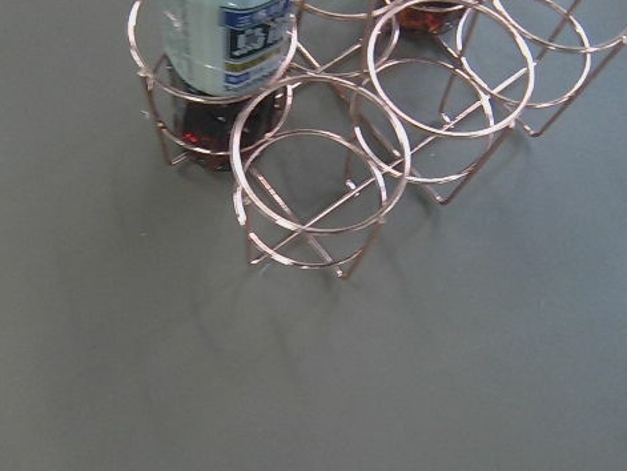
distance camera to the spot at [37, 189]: 15.9 inches
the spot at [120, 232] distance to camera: 15.8 inches
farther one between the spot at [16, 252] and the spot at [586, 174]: The spot at [586, 174]
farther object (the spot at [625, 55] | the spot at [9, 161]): The spot at [625, 55]
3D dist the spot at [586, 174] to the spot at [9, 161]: 15.7 inches
